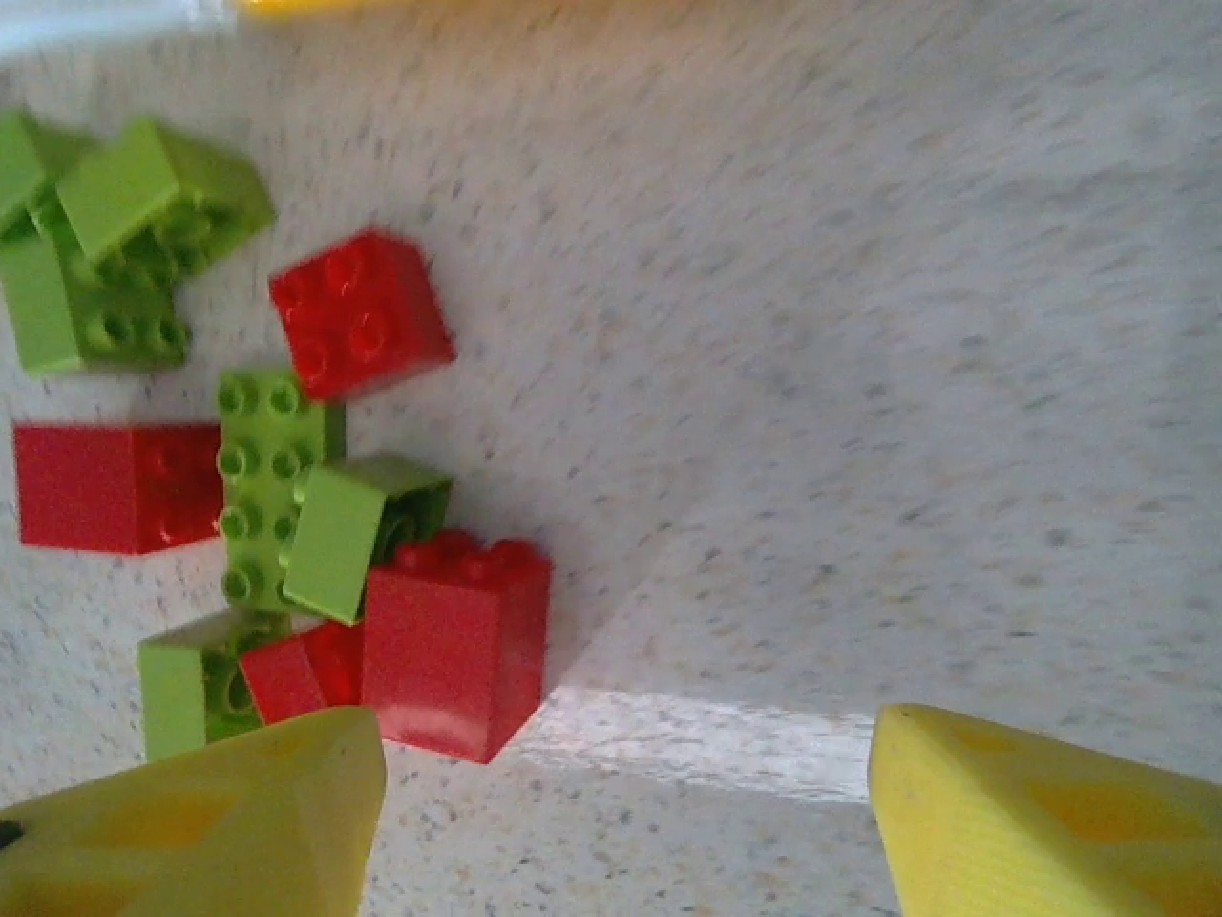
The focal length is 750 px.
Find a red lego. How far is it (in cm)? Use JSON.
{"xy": [358, 310], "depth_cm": 16.8}
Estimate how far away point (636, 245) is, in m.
0.170
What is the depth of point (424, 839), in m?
0.201
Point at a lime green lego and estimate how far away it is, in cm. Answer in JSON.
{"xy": [277, 430], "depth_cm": 18.8}
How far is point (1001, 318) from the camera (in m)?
0.152
